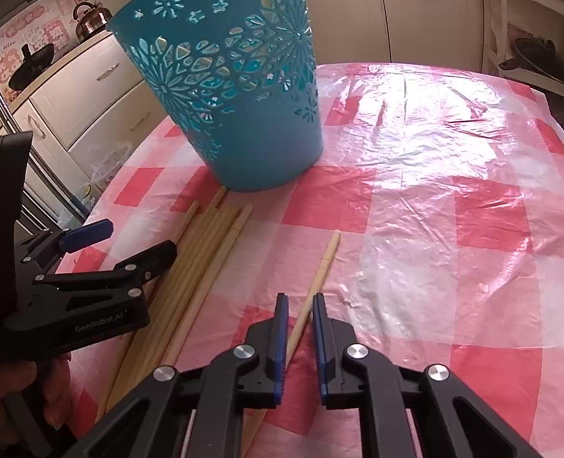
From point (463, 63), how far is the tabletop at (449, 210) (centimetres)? 97.2cm
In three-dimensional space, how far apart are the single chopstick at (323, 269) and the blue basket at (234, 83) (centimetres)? 11.2cm
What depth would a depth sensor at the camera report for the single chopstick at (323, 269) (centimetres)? 14.0cm
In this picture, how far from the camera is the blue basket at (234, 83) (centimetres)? 12.0cm
